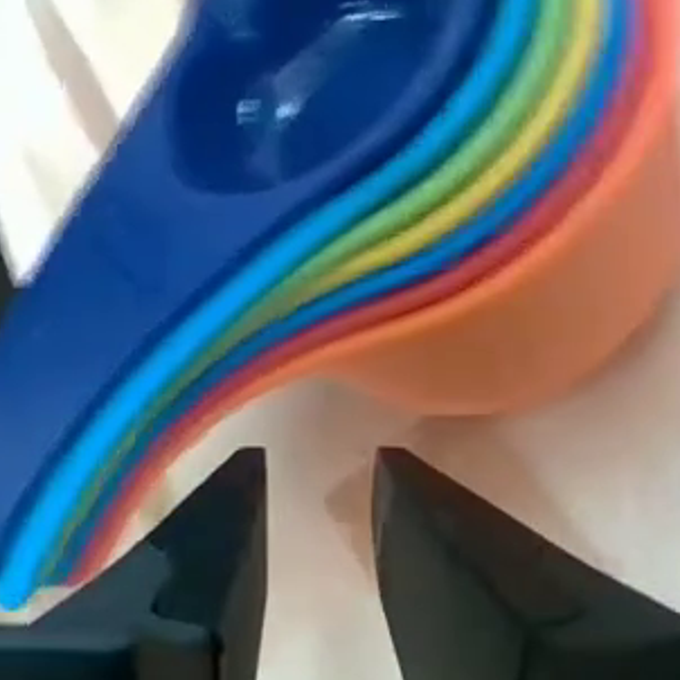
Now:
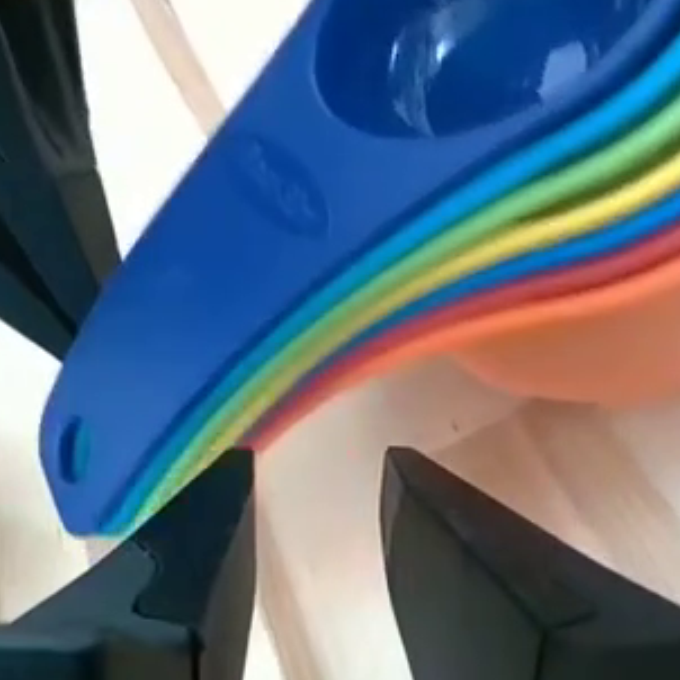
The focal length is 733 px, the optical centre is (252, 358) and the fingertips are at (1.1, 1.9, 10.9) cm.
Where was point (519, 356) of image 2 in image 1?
[388, 375]
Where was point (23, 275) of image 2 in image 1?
out of view
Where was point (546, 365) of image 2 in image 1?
[429, 380]
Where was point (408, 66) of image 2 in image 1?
[260, 123]
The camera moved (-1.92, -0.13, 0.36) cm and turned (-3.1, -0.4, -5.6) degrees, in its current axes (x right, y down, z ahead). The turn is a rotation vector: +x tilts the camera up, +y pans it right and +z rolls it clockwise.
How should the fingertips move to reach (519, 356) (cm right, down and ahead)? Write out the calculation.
In image 1: (388, 375)
Lens distortion: small
Corrected for the turn = (388, 375) rotated by (3.1, 0.4, 5.6) degrees = (393, 349)
Parallax in x = 393 − 519 = -126 px
Pixels from centre = 393 − 252 = 141 px
Depth = (focal length × move right − pixels from centre × move ahead) ÷ parallax = (733 × (-1.92) − 141 × 0.36) ÷ (-126) = (-1407.36 − 50.76) ÷ (-126) = -1458.12 ÷ (-126) = 11.6 cm
Right of the camera = (x − centre x) × depth ÷ focal length = (519 − 252) × 11.6 ÷ 733 = 4.2 cm
Down from the camera = (y − centre y) × depth ÷ focal length = (356 − 358) × 11.6 ÷ 733 = 0.0 cm
Offset = (right, down, depth) − fingertips = (4.2, 0.0, 11.6) − (1.1, 1.9, 10.9) = (3.1, -1.9, 0.7) cm
If I closed now, would that point be between the fingertips? maybe
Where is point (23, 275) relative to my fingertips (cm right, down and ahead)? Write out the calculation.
In image 1: out of view, so can't triangulate
Depth by eye ≈ 13.4 cm
Right of the camera = (x − centre x) × depth ÷ focal length = (23 − 252) × 13.4 ÷ 733 = -4.2 cm
Down from the camera = (y − centre y) × depth ÷ focal length = (275 − 358) × 13.4 ÷ 733 = -1.5 cm
Offset = (right, down, depth) − fingertips = (-4.2, -1.5, 13.4) − (1.1, 1.9, 10.9) = (-5.3, -3.4, 2.5) cm
If I closed now, would that point be between the fingertips? no
